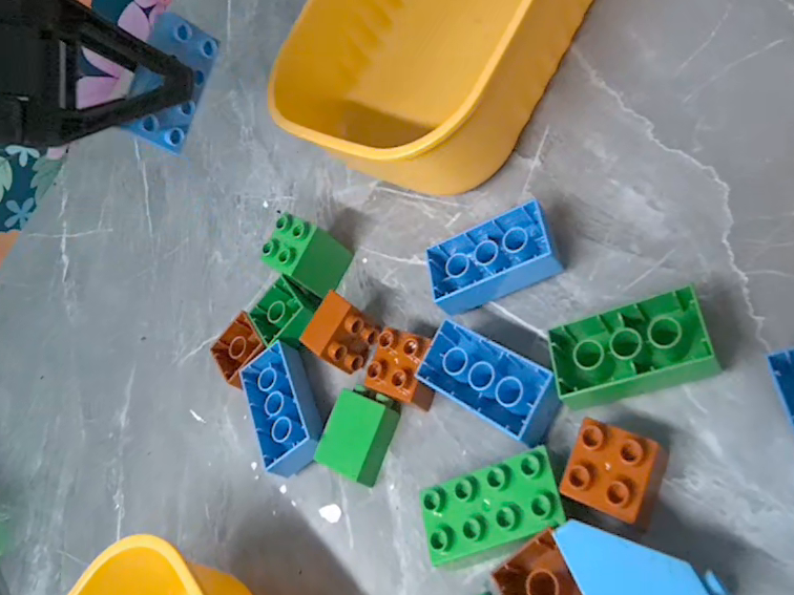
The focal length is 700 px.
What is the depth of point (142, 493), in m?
0.452
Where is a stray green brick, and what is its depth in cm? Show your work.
Pixel: (493, 508)
Endpoints: (427, 532), (556, 483)
Size in the image = sqrt((556 - 427)^2 + (532 - 483)^2) = 138 px
Physical size: about 5.9 cm
Depth = focal length * physical size / size in the image = 700 * 5.9 / 138 = 29.9 cm
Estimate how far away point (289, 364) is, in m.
0.400
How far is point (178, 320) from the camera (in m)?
0.502
